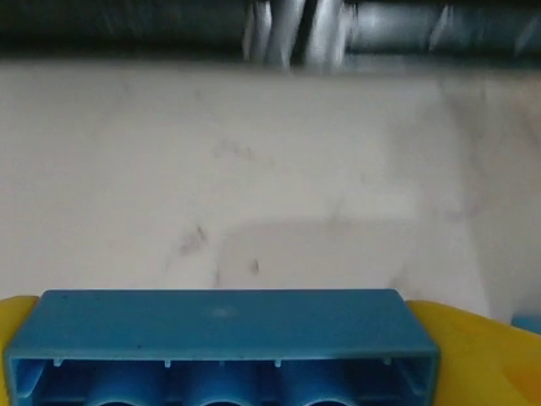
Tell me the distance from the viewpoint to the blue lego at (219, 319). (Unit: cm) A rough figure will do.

8 centimetres

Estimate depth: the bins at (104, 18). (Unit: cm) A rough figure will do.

15 centimetres

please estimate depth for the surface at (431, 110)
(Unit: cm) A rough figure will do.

21 centimetres

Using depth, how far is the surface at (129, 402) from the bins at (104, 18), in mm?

113 millimetres

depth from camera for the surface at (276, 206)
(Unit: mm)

202 millimetres

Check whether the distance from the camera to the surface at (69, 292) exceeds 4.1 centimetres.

yep

